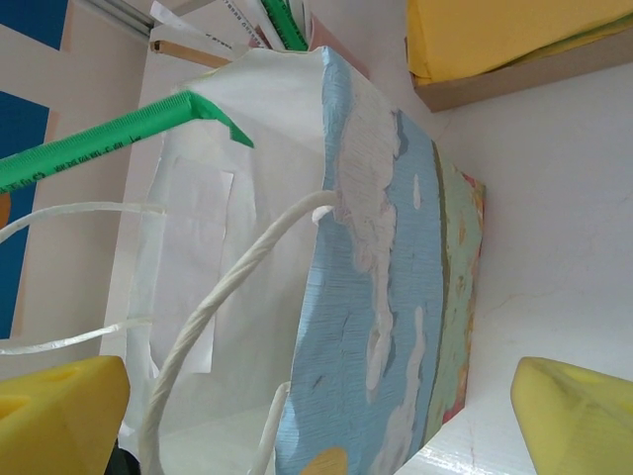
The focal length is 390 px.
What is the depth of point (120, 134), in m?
0.150
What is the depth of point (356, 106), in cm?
17.1
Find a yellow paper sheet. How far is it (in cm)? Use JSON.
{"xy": [462, 39], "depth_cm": 34.9}
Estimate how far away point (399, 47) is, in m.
0.445
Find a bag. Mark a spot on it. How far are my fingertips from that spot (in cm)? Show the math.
Where the fingertips would meet: pixel (320, 376), depth ~ 9.4 cm
Bag: pixel (337, 316), depth ~ 15.9 cm
Ahead = object depth - fingertip depth = 15.9 - 9.4 = 6.5 cm
Right of the fingertips ~ 0.8 cm
Down from the fingertips ~ -0.1 cm
Distance = sqrt(ahead**2 + right**2 + down**2) = sqrt(6.5**2 + 0.8**2 + (-0.1)**2) = 6.5 cm
